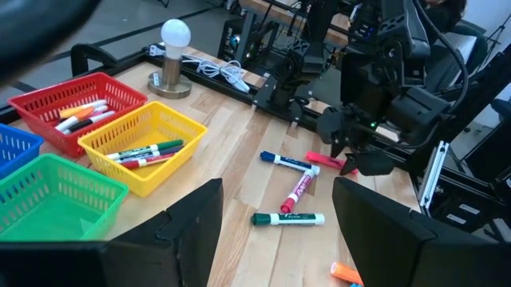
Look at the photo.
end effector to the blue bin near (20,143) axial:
8.1 inches.
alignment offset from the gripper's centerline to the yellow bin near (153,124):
7.7 inches left / 2.6 inches down.
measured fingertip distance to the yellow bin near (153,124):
15.9 inches.
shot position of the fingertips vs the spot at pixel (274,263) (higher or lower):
Higher.
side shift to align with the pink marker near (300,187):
2.6 inches right.
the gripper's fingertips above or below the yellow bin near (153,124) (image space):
Below.
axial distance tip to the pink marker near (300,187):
12.0 inches.
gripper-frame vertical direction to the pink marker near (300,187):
Down.
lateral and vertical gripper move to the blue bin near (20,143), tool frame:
12.1 inches left / 2.0 inches down.
